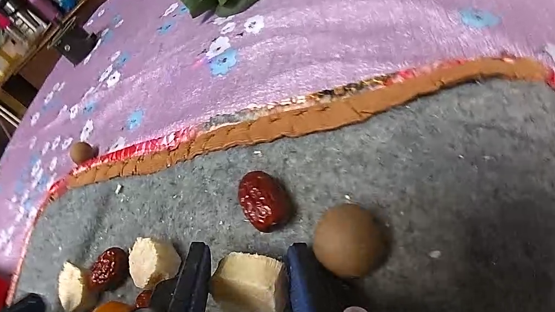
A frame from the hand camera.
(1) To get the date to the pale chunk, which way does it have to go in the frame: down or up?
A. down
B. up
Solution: A. down
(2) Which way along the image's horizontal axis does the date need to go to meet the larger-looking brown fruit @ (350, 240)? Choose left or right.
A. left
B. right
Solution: B. right
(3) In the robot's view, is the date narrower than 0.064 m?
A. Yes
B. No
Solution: A. Yes
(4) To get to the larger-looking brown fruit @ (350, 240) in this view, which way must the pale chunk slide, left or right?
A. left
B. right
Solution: B. right
